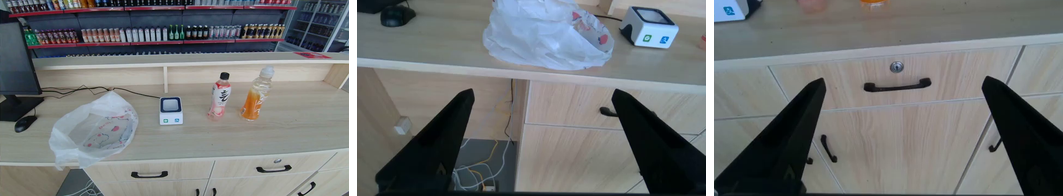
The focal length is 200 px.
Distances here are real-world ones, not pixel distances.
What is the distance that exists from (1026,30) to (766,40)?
471 millimetres

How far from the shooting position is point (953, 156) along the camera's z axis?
620 mm

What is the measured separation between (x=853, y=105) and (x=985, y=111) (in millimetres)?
301

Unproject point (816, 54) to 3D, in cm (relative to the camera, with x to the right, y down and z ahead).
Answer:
(-12.3, -7.4, 33.9)

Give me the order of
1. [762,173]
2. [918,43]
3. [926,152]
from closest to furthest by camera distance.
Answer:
1. [762,173]
2. [918,43]
3. [926,152]

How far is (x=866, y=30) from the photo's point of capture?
0.380 m

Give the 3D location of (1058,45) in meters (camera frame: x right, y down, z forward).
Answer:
(0.290, -0.090, 0.338)

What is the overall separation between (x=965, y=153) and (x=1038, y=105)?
24.0 cm

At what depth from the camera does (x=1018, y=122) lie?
9.1 centimetres

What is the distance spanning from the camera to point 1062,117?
0.504 metres

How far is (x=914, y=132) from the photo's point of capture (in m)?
0.511

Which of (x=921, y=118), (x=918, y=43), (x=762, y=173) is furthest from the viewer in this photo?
(x=921, y=118)

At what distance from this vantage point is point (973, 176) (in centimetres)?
74.5

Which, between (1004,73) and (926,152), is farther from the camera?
(926,152)

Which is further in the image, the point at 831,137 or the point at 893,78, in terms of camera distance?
the point at 831,137

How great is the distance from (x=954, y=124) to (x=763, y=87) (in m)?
0.418

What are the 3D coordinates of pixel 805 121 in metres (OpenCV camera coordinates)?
(-0.038, 0.011, 0.092)

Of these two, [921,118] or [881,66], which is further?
[921,118]

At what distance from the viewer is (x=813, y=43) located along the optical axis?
361 mm

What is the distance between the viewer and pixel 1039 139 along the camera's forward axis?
0.078 metres

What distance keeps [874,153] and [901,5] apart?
1.298 ft

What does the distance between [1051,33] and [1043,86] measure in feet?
0.416

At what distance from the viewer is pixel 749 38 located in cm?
39.2
